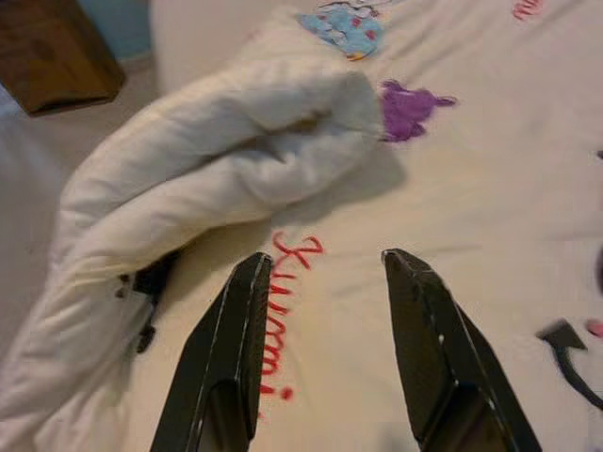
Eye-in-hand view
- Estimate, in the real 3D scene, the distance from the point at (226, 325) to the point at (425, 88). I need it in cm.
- Somewhere around 42.3 centimeters.
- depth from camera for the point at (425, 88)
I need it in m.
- I'd say 0.431 meters.
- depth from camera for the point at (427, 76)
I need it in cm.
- Looks like 44.4 centimeters.
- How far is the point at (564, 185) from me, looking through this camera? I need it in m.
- About 0.303 meters from the camera.
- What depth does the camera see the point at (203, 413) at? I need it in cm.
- The depth is 6.2 centimeters.
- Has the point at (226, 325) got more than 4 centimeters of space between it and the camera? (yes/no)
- Yes.
